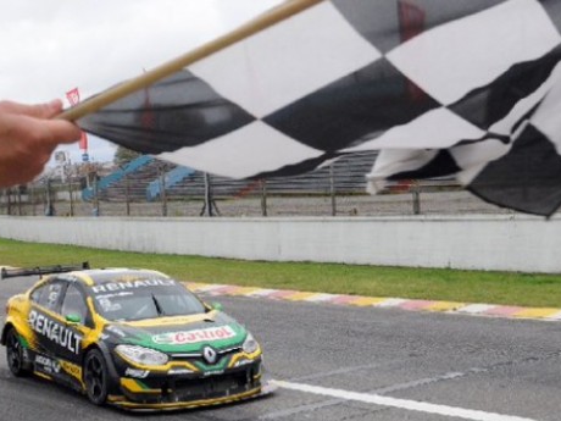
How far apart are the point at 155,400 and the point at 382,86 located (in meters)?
7.54

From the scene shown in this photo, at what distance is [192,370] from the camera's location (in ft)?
33.3

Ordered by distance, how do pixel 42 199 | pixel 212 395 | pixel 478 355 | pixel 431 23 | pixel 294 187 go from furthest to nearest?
pixel 42 199 → pixel 294 187 → pixel 478 355 → pixel 212 395 → pixel 431 23

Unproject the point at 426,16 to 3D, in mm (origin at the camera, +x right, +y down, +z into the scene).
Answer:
(431, -574, 3068)

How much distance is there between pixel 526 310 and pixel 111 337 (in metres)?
8.17

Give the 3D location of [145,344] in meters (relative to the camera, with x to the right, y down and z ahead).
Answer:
(-1.36, 1.36, 10.40)

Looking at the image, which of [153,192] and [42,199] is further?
[42,199]

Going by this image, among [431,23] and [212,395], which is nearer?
[431,23]

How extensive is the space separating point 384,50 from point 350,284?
18281mm

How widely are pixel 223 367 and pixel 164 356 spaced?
60 cm

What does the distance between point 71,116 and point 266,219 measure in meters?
25.3

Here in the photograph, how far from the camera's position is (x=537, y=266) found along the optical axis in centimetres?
2087

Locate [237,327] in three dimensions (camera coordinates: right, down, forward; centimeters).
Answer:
(-46, 124, 1097)

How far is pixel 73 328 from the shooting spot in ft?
37.1

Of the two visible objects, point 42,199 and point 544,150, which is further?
point 42,199

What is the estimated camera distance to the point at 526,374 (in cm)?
1124

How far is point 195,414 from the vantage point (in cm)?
1005

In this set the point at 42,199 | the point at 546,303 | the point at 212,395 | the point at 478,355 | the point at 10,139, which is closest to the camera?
the point at 10,139

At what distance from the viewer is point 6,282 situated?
2695cm

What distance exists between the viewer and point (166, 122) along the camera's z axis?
3.14 m

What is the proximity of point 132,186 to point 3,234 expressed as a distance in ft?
36.0

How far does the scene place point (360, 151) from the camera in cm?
324

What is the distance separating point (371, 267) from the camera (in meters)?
24.0
